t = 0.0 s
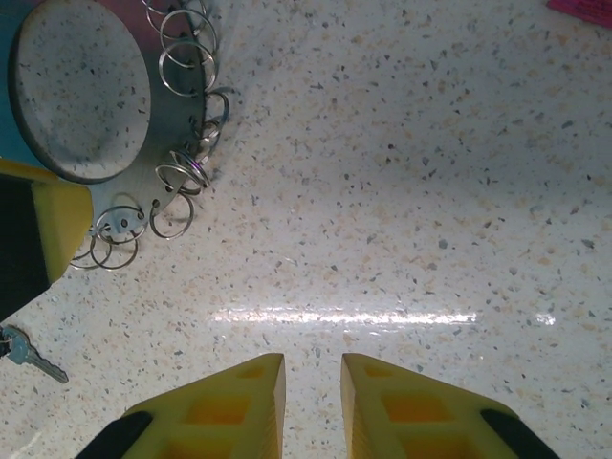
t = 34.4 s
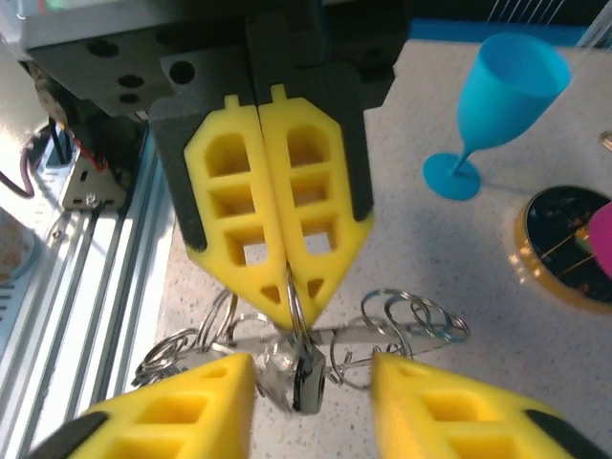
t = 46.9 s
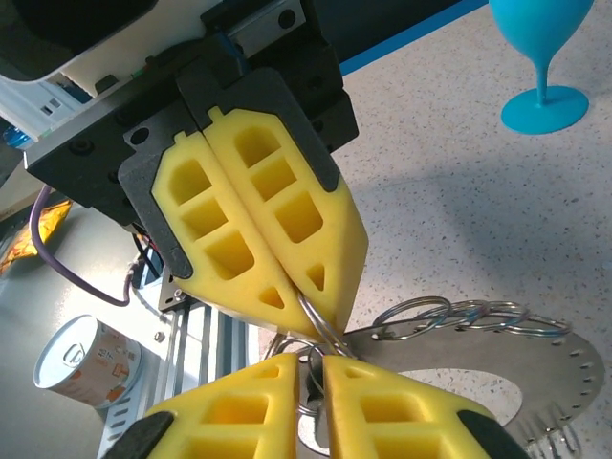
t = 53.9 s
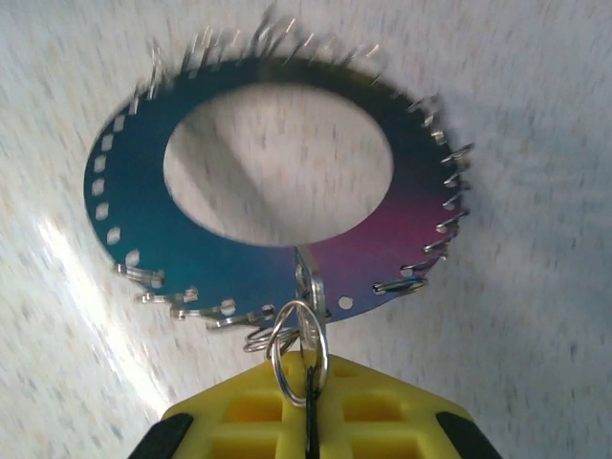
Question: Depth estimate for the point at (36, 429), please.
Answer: about 16.2 centimeters

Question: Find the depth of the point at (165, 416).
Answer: about 6.3 centimeters

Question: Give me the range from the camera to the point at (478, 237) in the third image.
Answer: about 31.9 centimeters

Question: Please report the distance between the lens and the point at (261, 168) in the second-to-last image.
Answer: about 9.7 centimeters

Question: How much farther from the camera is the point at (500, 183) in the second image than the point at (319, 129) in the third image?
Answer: 33.0 centimeters

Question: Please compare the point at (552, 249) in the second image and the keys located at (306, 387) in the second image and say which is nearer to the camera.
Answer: the keys located at (306, 387) in the second image

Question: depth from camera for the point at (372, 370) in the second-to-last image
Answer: about 7.9 centimeters

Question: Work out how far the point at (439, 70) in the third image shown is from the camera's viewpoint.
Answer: about 50.2 centimeters

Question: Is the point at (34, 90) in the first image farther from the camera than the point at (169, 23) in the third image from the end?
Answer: yes

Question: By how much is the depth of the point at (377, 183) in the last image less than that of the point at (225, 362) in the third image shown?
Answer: 17.5 centimeters

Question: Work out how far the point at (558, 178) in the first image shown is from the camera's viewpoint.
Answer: about 13.3 centimeters

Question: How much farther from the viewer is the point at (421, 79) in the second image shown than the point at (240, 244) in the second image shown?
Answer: about 46.1 centimeters

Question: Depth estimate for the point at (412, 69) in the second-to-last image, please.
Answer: about 53.0 centimeters

